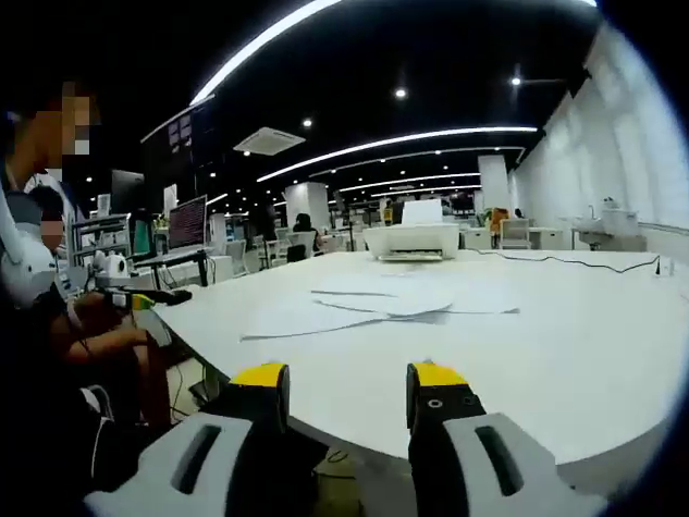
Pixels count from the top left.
<question>Could you check if the spot at 359,358 is closer to the camera than 1.8 feet?</question>
<answer>Yes.</answer>
<question>Depth of the spot at 395,121 minus depth of the spot at 317,410? Use feet. No need to be exact.</question>
<answer>11 feet.</answer>
<question>Depth of the spot at 286,142 from the viewer? Use feet. No need to be exact.</question>
<answer>11 feet.</answer>
<question>Based on this photo, what's the distance between the spot at 395,121 and the spot at 516,135? Use feet. No need to be exact.</question>
<answer>10 feet.</answer>
